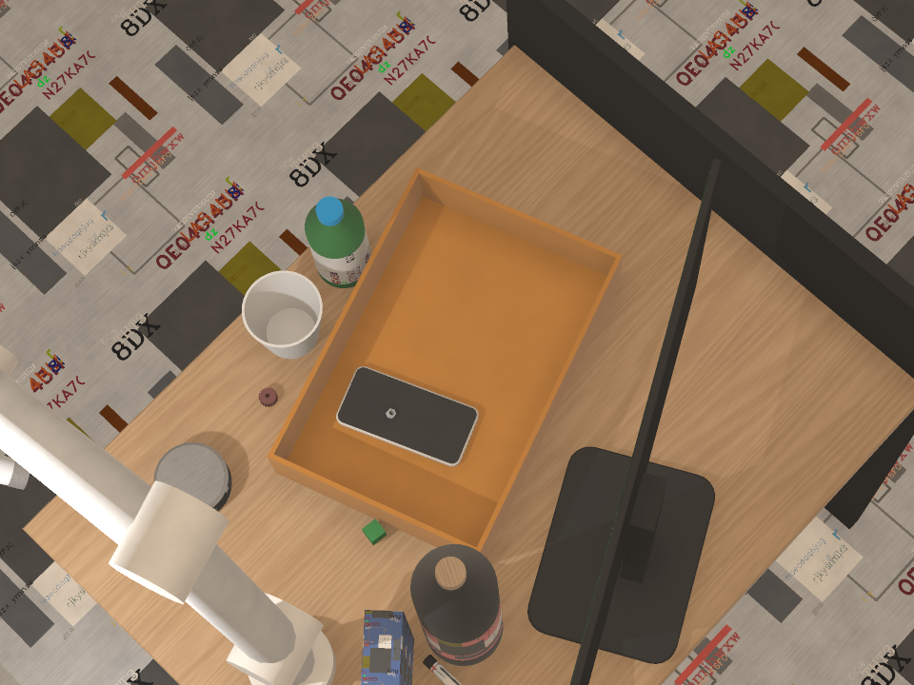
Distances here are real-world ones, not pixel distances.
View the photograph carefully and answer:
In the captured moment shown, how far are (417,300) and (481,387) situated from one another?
131 mm

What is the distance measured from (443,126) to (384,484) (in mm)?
448

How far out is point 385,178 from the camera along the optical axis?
242.6 cm

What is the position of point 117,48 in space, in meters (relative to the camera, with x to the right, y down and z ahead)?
(-0.547, -0.475, 3.275)

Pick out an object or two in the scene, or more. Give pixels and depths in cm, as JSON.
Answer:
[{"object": "bottle", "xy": [337, 241], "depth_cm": 226.2}]

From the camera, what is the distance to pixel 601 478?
2293mm

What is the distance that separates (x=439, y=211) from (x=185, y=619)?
22.08 inches

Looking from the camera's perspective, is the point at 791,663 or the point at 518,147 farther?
the point at 791,663

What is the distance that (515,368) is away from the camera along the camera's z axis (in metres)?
2.344

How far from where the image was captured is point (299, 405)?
227.0 cm

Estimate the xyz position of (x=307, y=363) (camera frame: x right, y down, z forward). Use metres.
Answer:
(-0.174, 0.025, 2.360)

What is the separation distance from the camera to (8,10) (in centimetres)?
330.4

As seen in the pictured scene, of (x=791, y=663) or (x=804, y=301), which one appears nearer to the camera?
(x=804, y=301)

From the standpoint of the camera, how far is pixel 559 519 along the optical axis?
2280 millimetres

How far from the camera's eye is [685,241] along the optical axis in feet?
7.825

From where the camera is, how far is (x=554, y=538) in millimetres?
2274

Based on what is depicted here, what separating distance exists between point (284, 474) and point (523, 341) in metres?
0.315

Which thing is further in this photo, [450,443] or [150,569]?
[450,443]
